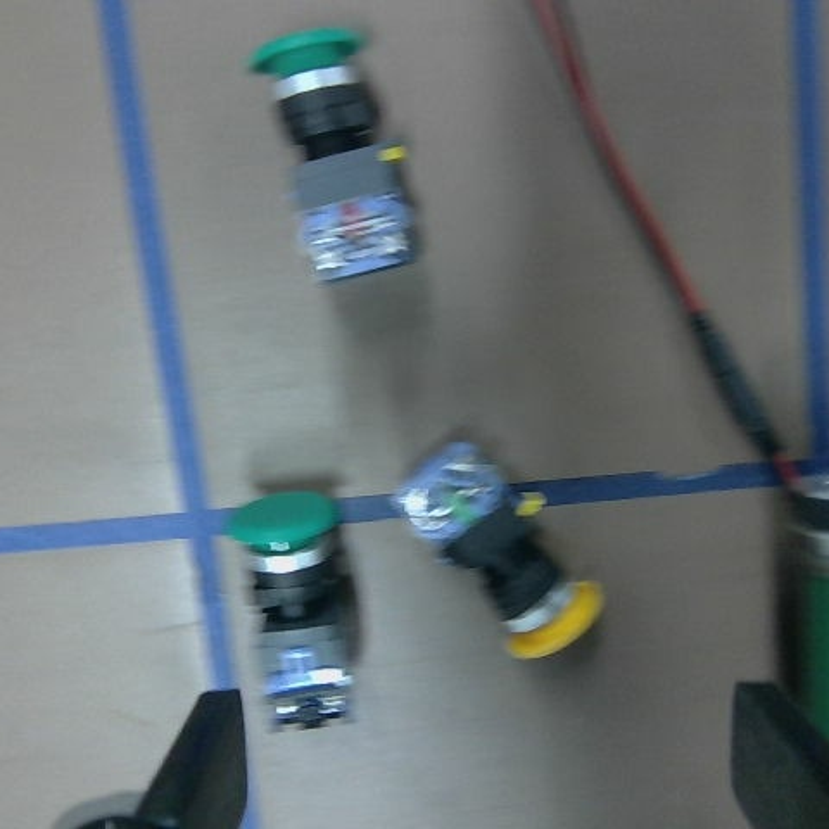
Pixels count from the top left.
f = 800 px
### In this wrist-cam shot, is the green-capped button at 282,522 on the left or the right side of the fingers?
left

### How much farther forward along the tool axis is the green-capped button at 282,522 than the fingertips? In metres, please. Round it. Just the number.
0.11

